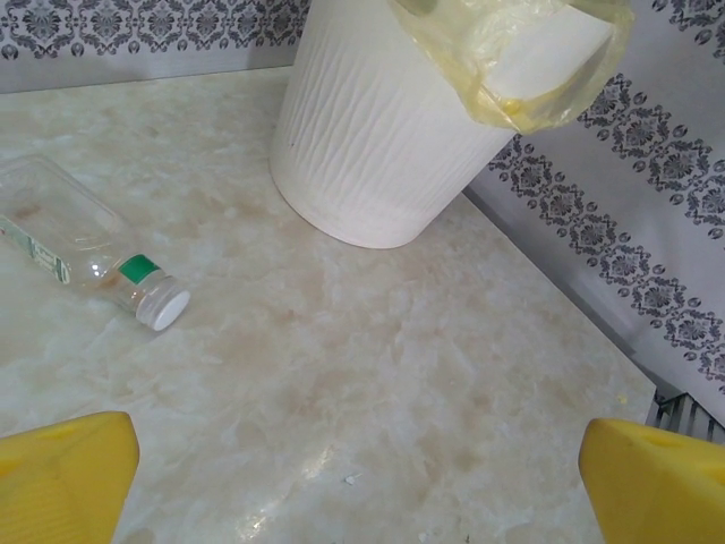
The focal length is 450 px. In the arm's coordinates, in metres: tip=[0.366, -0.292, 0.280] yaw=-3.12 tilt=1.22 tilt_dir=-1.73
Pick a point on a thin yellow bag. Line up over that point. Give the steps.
Thin yellow bag: pixel (480, 48)
Going straight down, the gripper lands: below the picture
Offset right in the picture ≈ 0.084 m
Offset up in the picture ≈ 0.268 m
Picture right, in the arm's axes = (cos(yaw), sin(yaw)) = (cos(-3.12), sin(-3.12)) = (-1.000, -0.022)
Picture up, in the arm's axes = (-sin(yaw), cos(yaw)) = (0.022, -1.000)
Move = offset right × picture right + offset up × picture up = 0.084 × (-1.000, -0.022) + 0.268 × (0.022, -1.000) = (-0.078, -0.270) m
Goal = tip + move = (0.366, -0.292) + (-0.078, -0.270) = (0.288, -0.562) m
Distance to move = √((-0.078)² + (-0.270)²) = 0.281 m
Lined up before moving (within 0.02 m)? 0.281 ≥ 0.02, so no
